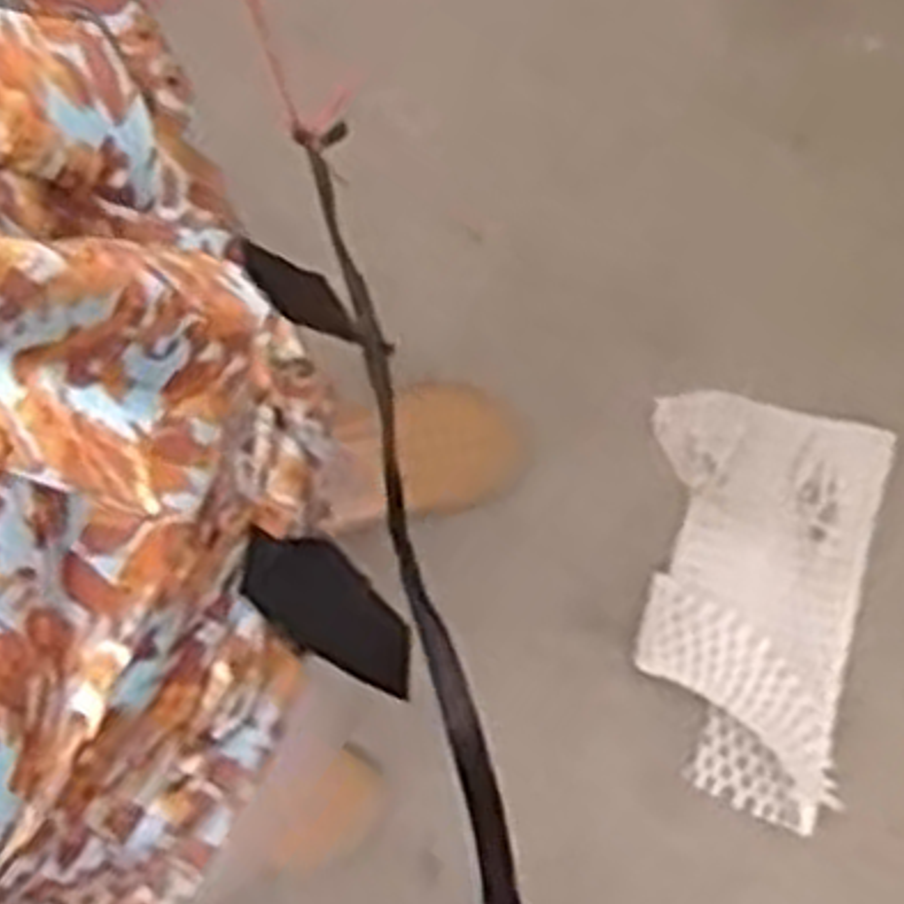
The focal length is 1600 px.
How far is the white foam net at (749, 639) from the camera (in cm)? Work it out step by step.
Edges: (772, 404), (710, 797)
Real size ≈ 33.5 cm
Size in the image = sqrt((772 - 710)^2 + (797 - 404)^2) = 398 px
Distance = focal length * real size / size in the image = 1600 * 33.5 / 398 = 134.7 cm
